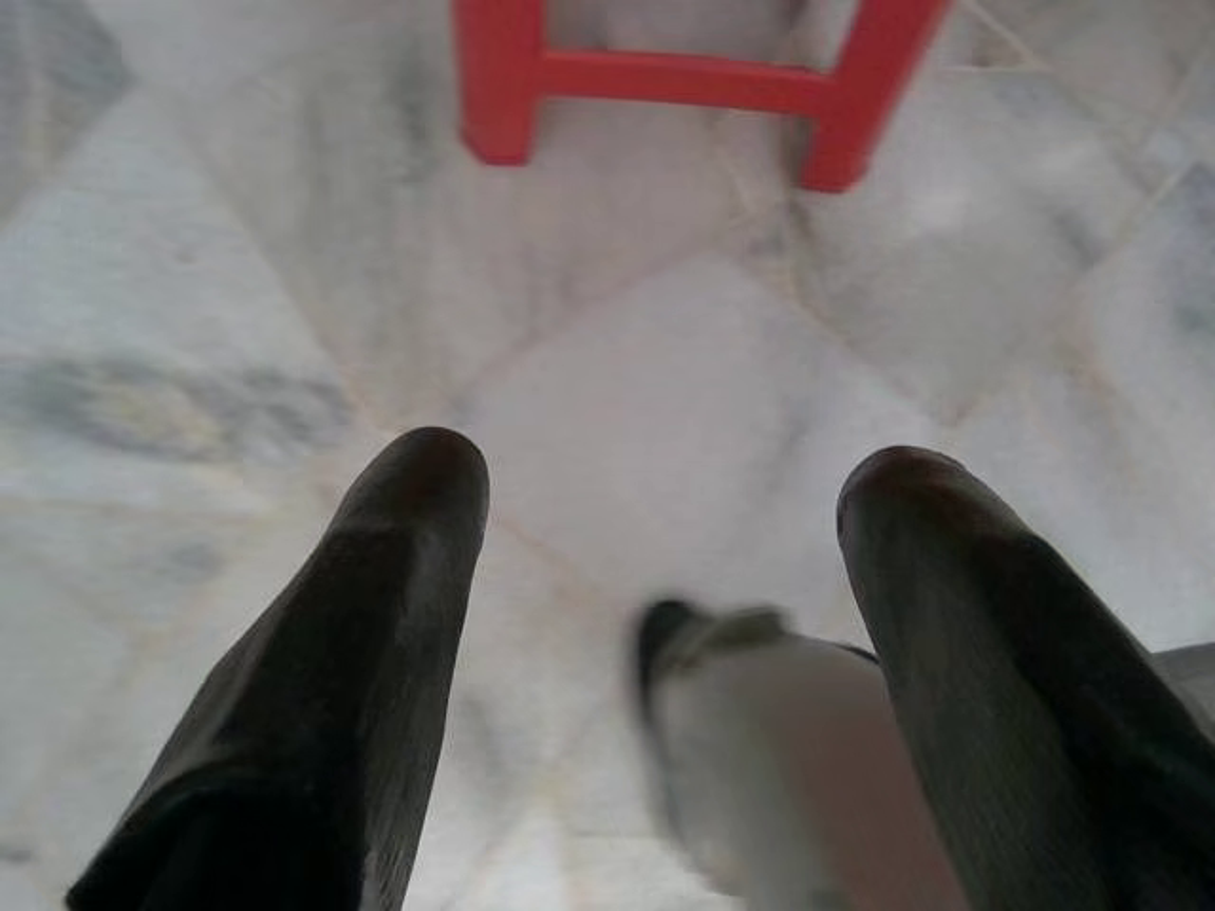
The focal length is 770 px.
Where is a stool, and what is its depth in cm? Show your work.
Position in the image: (513, 71)
Edges: (462, 95), (898, 95)
Apparent size = 898 - 462 = 436 px
Real size ≈ 30.8 cm
Depth = focal length · real size / apparent size = 770 · 30.8 / 436 = 54.4 cm
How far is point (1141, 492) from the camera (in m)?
0.660
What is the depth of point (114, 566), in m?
0.618
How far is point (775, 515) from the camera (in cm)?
63.8
